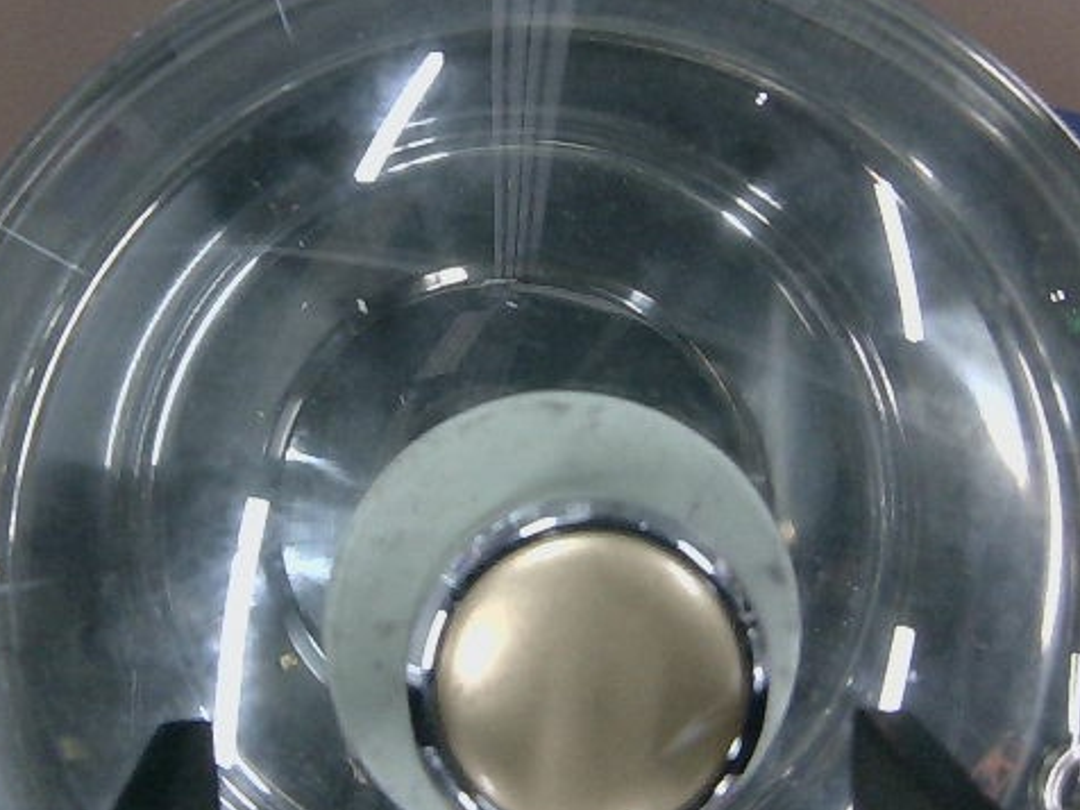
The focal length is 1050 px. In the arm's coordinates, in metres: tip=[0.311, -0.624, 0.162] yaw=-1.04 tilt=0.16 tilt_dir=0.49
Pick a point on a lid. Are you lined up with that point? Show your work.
Lid: at (559, 78)
Spot straight below the gripper: (529, 743)
Gap right in the image ≈ 0.012 m
Gap up in the image ≈ 0.118 m
Image right, in the arm's axes = (cos(yaw), sin(yaw)) = (cos(-1.04), sin(-1.04)) = (0.506, -0.862)
Image up, in the arm's axes = (-sin(yaw), cos(yaw)) = (0.862, 0.506)
Move = gap right × image right + gap up × image up = 0.012 × (0.506, -0.862) + 0.118 × (0.862, 0.506) = (0.108, 0.049) m
New position = tip + move = (0.311, -0.624) + (0.108, 0.049) = (0.419, -0.575) m
Length of the move = √(0.108² + 0.049²) = 0.119 m
Lined up (within 0.02 m)? 0.119 ≥ 0.02, so no
